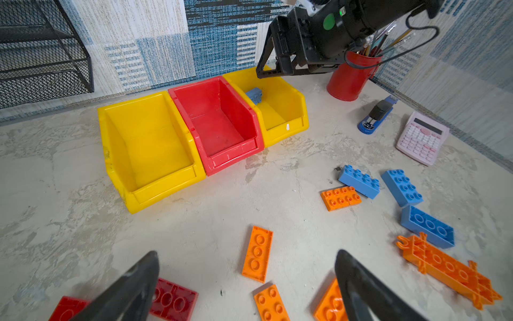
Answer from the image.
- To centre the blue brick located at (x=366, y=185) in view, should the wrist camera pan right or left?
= right
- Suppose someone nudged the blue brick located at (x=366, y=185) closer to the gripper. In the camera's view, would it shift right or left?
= left
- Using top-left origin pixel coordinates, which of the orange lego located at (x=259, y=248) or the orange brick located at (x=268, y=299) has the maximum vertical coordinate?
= the orange brick
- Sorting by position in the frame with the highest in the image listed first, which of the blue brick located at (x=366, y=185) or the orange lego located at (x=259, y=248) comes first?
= the blue brick
